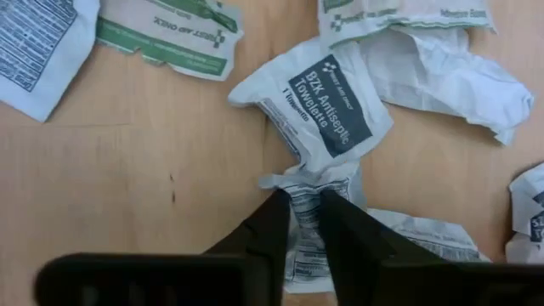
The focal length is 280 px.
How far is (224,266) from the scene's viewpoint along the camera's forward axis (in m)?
0.034

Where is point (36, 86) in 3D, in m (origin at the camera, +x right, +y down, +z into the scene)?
(-0.081, -0.024, 0.093)

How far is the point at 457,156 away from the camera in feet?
0.410

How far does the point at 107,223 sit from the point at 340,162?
0.088m

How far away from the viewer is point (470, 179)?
12.7 cm

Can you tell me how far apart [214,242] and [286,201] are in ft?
0.114

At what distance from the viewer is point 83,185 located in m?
0.098

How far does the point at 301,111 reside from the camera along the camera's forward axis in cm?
9.8

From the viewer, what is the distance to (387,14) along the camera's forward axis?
0.104 m

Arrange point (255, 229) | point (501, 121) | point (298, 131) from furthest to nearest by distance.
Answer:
point (501, 121)
point (298, 131)
point (255, 229)

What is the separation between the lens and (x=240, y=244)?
0.207 ft

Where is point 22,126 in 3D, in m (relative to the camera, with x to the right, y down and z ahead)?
(-0.087, -0.010, 0.094)

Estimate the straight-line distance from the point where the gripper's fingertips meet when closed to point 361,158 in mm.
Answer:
31

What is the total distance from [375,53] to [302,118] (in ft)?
0.131

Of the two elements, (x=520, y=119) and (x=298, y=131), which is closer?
(x=298, y=131)

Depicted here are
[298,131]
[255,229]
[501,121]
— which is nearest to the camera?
[255,229]

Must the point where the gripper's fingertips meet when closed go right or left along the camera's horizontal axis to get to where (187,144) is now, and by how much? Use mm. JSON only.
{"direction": "left", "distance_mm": 43}

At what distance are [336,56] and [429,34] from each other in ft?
0.138

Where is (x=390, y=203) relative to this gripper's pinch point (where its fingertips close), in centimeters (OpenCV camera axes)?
(4.0, 0.2, 0.8)

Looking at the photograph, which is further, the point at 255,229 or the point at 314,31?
the point at 314,31

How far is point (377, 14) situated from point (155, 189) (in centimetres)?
10.8

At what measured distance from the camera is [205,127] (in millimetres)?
104

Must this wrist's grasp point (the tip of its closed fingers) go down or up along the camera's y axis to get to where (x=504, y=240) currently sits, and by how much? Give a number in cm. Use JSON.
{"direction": "down", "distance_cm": 2.2}

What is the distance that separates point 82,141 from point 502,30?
185mm

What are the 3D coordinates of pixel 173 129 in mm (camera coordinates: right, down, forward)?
(-38, -10, 103)

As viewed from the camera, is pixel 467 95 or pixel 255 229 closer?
pixel 255 229

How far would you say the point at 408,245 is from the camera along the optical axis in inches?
2.56
